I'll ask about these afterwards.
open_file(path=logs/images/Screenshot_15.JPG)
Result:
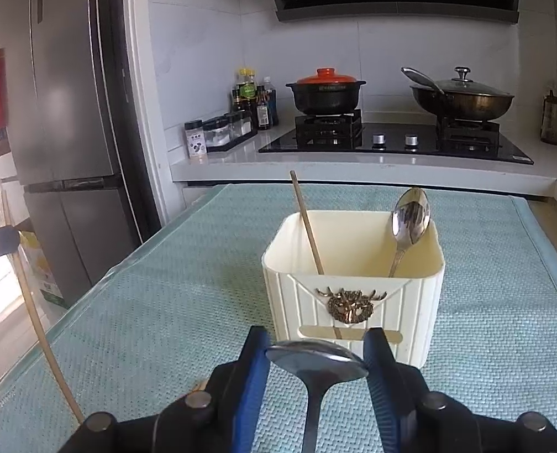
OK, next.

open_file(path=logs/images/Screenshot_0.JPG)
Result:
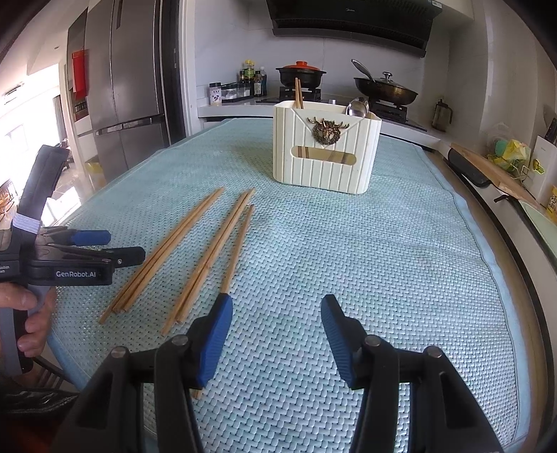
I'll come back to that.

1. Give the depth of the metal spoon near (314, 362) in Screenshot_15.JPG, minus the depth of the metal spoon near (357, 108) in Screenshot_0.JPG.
-8.8 inches.
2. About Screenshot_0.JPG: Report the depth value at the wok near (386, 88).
28.3 inches.
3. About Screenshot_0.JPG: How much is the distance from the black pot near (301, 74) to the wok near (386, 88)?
15.5 inches.
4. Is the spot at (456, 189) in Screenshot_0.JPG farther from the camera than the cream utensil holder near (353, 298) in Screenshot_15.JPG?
Yes.
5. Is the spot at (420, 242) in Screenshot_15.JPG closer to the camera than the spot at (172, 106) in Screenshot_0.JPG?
Yes.
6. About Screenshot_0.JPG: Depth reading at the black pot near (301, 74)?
33.2 inches.
